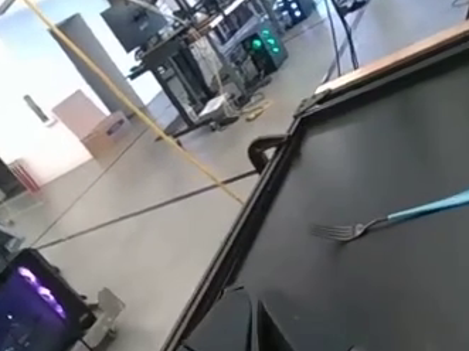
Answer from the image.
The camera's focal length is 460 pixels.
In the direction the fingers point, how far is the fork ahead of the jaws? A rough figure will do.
roughly 352 mm
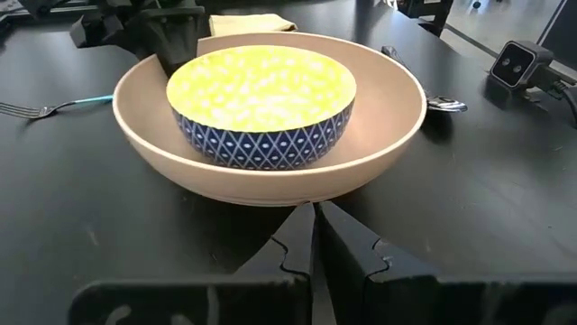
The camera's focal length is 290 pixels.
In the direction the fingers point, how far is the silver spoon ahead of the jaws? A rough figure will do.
roughly 220 mm
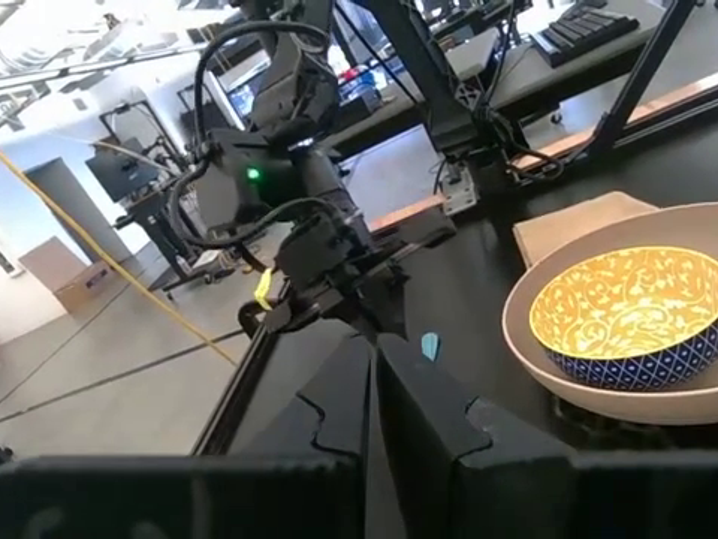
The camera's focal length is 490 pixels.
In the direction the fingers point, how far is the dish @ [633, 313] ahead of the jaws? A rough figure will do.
roughly 231 mm
